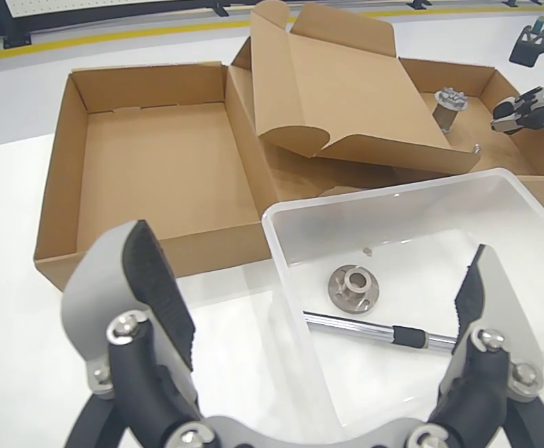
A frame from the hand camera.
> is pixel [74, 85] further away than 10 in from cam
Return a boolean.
true
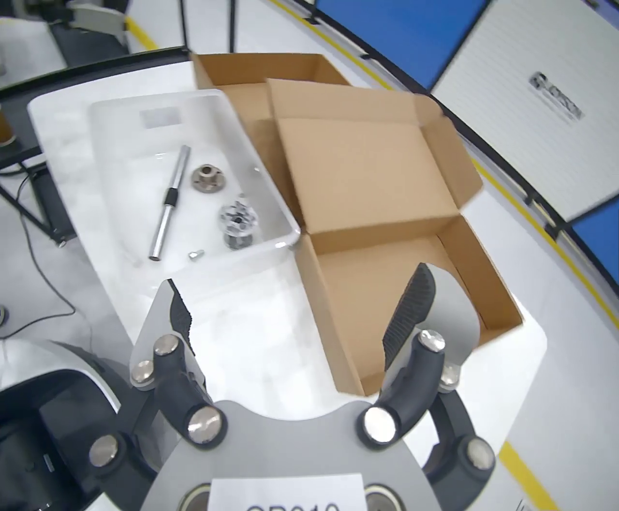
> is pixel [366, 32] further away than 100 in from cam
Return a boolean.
false
